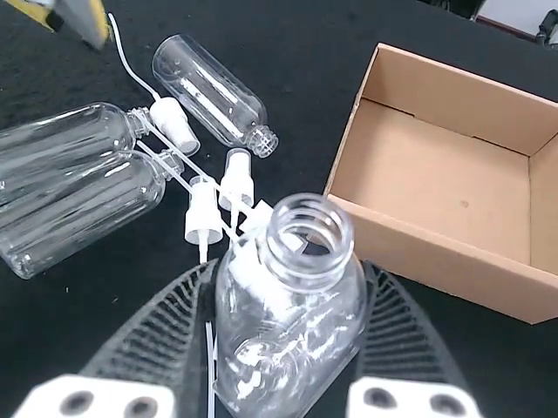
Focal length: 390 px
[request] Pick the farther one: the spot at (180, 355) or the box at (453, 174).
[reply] the box at (453, 174)
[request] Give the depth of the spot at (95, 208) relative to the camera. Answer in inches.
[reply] approx. 9.0 in
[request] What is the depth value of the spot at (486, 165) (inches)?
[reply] approx. 11.6 in
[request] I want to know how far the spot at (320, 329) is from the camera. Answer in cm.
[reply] approx. 10.7 cm
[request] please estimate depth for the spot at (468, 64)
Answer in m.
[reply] approx. 0.343 m
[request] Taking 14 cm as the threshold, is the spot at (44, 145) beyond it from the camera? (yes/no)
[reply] yes
